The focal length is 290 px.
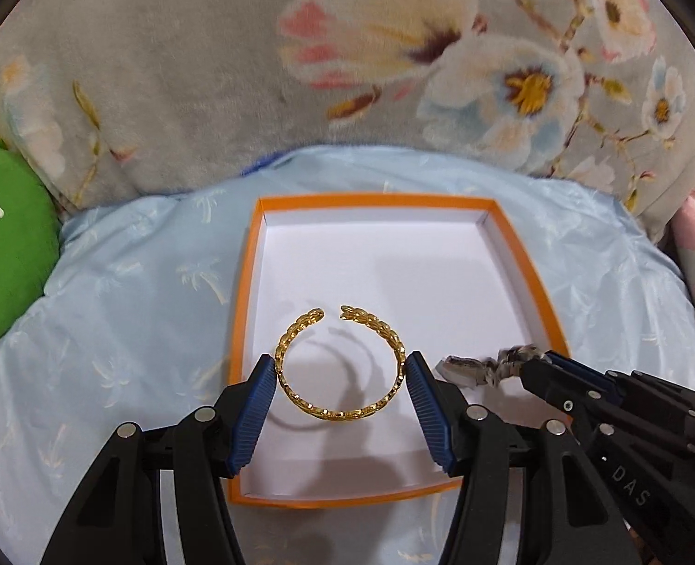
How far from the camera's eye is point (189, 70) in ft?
0.584

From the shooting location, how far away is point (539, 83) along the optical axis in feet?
0.658

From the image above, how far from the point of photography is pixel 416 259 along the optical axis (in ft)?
0.744

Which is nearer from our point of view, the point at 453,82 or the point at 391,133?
the point at 453,82

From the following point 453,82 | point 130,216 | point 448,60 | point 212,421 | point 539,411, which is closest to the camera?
point 212,421

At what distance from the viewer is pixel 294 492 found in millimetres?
120

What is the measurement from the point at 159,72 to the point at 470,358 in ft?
1.161

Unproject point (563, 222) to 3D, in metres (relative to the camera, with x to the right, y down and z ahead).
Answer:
(0.257, -0.070, 0.262)

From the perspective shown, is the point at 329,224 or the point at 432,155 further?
the point at 432,155

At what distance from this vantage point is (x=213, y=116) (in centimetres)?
22.8

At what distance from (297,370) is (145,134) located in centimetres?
28.3

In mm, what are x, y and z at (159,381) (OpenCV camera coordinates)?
(-125, 66, 152)

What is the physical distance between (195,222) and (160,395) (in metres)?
0.164

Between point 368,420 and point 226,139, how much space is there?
290mm

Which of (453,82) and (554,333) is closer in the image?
(554,333)

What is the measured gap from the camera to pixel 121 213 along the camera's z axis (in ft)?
0.799

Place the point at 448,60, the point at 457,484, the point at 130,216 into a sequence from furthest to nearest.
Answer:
the point at 130,216
the point at 448,60
the point at 457,484

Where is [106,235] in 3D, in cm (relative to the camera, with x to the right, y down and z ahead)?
(-25.7, -5.1, 22.1)

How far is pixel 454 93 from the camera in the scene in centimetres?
23.2

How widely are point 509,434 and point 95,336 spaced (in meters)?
0.272

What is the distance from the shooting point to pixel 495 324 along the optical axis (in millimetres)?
194

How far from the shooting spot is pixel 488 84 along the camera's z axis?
8.55 inches

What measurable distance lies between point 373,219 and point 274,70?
0.559 ft
